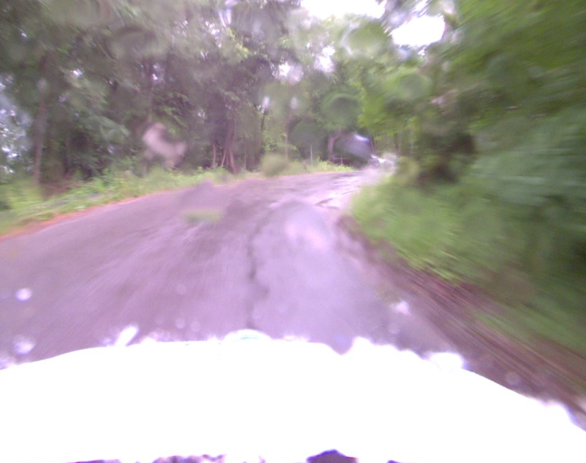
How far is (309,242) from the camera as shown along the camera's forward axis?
8958 mm

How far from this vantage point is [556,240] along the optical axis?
493 cm

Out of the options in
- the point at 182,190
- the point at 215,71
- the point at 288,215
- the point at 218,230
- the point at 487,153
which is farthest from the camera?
the point at 215,71

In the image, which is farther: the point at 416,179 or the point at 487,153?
the point at 416,179

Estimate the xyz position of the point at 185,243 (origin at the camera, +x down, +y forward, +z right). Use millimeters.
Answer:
(208, 8647, -1912)

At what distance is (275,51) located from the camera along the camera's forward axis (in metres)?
34.1

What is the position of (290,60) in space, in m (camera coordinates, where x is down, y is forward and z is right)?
(-12.35, 35.14, -0.20)

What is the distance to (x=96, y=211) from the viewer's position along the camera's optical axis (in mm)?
12851

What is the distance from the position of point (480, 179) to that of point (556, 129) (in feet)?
2.40

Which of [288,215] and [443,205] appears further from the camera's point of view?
[288,215]

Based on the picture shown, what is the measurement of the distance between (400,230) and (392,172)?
5.50 metres

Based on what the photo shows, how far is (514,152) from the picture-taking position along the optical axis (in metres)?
4.88

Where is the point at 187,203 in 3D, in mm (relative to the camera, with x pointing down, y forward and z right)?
(-893, 15621, -3440)

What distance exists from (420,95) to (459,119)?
1203mm

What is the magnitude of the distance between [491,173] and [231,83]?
125 feet

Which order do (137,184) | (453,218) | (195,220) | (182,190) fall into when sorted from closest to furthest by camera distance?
(453,218)
(195,220)
(137,184)
(182,190)

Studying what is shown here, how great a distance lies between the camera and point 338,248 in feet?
27.9

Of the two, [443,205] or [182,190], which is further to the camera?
[182,190]

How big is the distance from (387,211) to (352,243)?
984mm

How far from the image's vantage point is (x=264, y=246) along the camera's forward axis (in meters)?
8.43

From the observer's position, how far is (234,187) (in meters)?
22.7

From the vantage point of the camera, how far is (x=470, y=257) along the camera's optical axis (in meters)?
6.30

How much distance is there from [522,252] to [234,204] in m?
11.4
